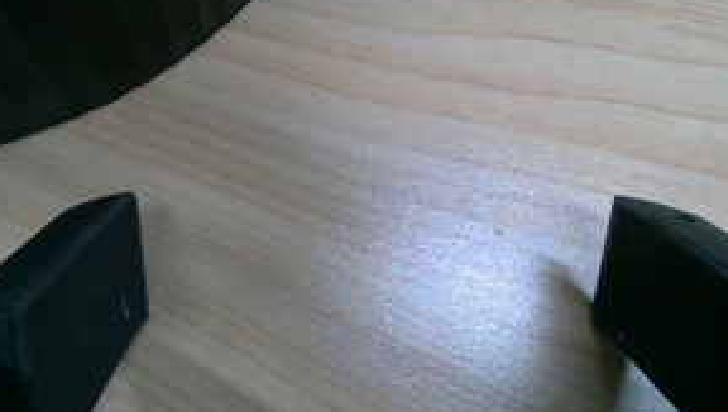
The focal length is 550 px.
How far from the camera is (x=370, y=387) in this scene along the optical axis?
95mm

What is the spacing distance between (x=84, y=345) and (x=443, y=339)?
0.059 metres

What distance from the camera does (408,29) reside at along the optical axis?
13.2 centimetres

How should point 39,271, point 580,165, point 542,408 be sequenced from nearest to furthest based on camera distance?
point 39,271 < point 542,408 < point 580,165

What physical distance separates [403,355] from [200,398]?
0.116ft

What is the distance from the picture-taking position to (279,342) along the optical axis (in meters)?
0.097

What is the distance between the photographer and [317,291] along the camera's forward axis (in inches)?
4.02

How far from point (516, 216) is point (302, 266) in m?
0.044

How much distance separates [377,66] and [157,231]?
6.1cm

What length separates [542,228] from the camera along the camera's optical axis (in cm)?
11.1

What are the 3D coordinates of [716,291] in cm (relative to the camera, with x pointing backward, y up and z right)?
(-6.9, -1.0, 4.2)

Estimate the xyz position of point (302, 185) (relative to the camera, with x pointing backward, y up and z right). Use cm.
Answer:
(-11.1, 0.4, -1.3)

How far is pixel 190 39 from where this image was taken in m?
0.120

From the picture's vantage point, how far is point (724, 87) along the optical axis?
0.427ft

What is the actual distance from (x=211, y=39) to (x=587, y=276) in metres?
0.097

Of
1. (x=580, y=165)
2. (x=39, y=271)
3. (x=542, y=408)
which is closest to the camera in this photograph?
(x=39, y=271)

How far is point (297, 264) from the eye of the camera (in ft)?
0.341

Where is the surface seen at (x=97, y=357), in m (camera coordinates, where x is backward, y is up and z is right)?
(-0.071, -0.020, -0.035)

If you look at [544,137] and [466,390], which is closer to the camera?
[466,390]

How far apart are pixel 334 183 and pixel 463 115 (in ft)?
0.109

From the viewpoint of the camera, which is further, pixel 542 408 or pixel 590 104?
pixel 590 104

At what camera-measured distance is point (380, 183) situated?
0.370 ft
